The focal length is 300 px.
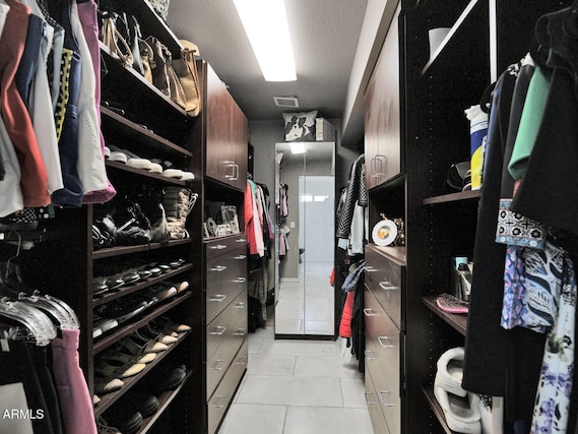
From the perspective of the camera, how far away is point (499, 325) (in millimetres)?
612

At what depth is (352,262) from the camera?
2959mm

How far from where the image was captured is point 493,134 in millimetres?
638

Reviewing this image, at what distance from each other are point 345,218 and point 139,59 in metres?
1.88

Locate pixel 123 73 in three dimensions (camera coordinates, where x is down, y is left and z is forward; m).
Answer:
(-0.54, 0.62, 1.16)

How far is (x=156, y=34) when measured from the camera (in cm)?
145

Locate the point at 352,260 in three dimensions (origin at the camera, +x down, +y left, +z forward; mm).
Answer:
(425, -625, 2948)

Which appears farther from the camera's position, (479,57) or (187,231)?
(187,231)

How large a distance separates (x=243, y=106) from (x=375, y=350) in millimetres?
2723

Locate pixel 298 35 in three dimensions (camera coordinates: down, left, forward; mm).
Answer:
(-1214, -63, 2030)

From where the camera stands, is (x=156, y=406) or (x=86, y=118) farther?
(x=156, y=406)

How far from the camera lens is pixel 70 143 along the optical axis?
0.75 meters

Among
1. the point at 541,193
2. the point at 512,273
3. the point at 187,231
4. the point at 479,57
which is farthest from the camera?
the point at 187,231

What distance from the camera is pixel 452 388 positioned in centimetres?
96

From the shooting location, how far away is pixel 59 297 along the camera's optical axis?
92 cm

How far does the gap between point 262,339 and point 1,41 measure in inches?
123

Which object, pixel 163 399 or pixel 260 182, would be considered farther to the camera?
pixel 260 182

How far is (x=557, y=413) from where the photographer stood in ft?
1.65

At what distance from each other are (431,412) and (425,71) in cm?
131

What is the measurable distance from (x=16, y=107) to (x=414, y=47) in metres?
1.27

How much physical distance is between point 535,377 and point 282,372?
226cm

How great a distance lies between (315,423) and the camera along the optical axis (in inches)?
74.7

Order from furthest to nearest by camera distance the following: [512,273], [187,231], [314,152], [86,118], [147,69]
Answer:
[314,152] → [187,231] → [147,69] → [86,118] → [512,273]
